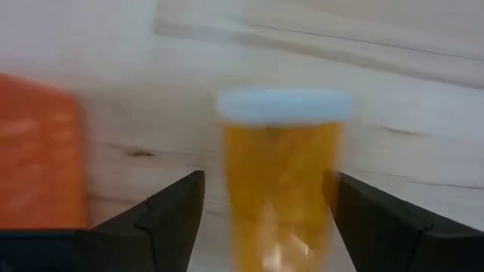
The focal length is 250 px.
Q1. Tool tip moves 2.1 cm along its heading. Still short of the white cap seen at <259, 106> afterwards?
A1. Nope.

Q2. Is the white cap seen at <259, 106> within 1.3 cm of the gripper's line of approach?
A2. Nope.

